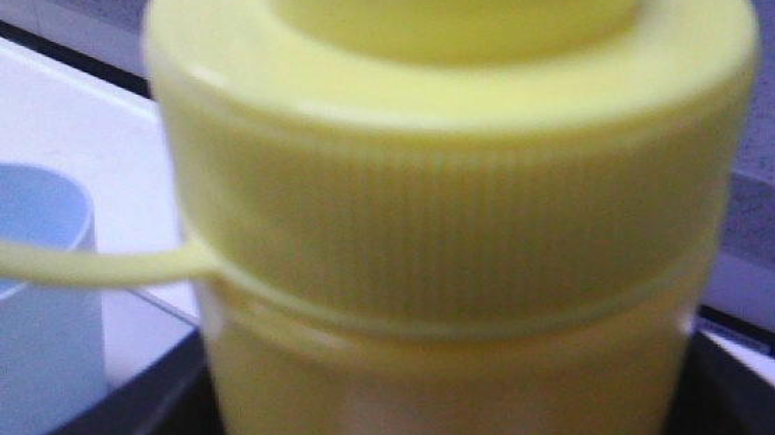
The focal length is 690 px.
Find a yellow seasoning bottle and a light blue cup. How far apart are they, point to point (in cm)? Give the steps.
Yellow seasoning bottle: pixel (453, 96), depth ≈ 5.5 cm
Light blue cup: pixel (50, 326), depth ≈ 19.2 cm
Gap across the image ≈ 12.1 cm
Depth gap = 19.2 − 5.5 = 13.7 cm
Distance = √(gap across the image² + depth gap²) = √(12.1² + 13.7²) = 18.3 cm
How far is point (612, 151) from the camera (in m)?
0.055
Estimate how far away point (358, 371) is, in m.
0.063
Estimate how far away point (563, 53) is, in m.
0.061
